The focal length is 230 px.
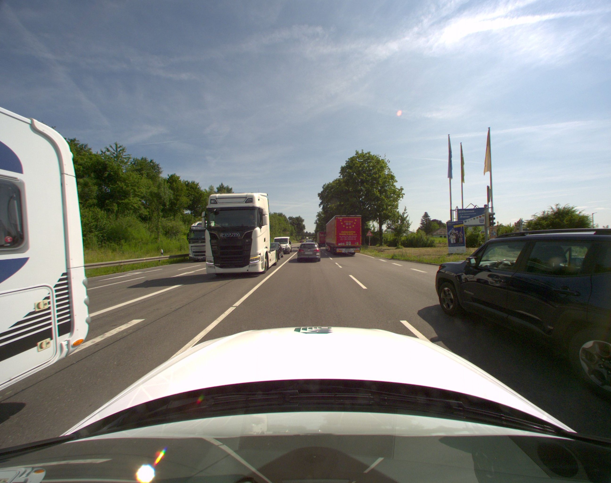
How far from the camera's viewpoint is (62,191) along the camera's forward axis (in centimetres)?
223

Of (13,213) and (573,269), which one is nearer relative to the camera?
(13,213)

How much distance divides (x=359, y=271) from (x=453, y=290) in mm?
7135

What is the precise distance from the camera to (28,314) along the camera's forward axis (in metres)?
1.92

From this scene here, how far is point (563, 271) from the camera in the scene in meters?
2.83

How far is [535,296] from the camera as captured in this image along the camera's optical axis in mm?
2829

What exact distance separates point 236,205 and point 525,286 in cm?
935

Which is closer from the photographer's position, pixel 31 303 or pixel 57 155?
pixel 31 303

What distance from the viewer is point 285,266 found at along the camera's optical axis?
553 inches

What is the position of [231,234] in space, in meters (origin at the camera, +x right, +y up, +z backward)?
(-3.33, 0.22, -9.67)

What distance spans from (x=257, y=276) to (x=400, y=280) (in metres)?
5.97

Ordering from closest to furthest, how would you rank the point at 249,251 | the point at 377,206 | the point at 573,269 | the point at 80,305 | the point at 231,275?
the point at 80,305, the point at 573,269, the point at 249,251, the point at 231,275, the point at 377,206

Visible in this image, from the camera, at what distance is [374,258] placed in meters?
19.8

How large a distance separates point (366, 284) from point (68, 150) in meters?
7.60

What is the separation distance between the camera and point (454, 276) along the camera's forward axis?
442 cm

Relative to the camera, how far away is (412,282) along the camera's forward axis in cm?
834

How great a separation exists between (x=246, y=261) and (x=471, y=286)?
7962 mm

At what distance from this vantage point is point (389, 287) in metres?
7.40

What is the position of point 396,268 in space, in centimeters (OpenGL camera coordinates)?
(472, -155, -1251)

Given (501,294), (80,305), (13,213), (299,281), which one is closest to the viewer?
(13,213)

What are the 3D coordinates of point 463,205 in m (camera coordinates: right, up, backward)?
(16.10, 3.57, -24.02)

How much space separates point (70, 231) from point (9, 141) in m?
0.83
